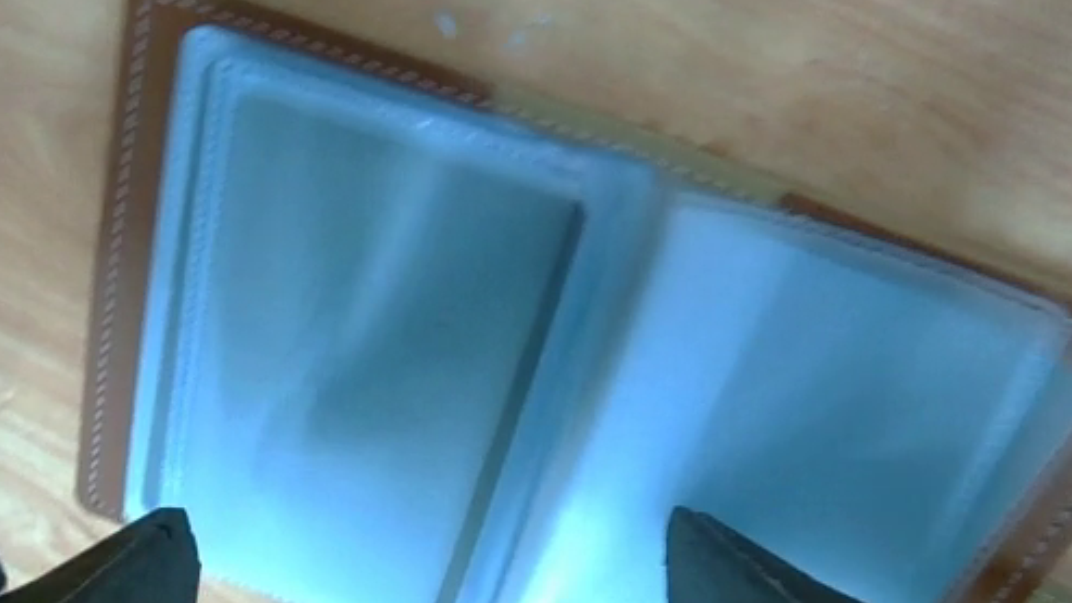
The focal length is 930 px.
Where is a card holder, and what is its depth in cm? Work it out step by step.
Pixel: (480, 337)
Opposite edges: (103, 234), (1032, 585)
Size in the image = sqrt((1032 - 103)**2 + (585 - 234)**2) = 993 px
Real size ~ 16.1 cm
Distance = focal length * real size / size in the image = 930 * 16.1 / 993 = 15.1 cm
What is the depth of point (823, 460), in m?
0.137
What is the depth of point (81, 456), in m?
0.184
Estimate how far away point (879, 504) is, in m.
0.138
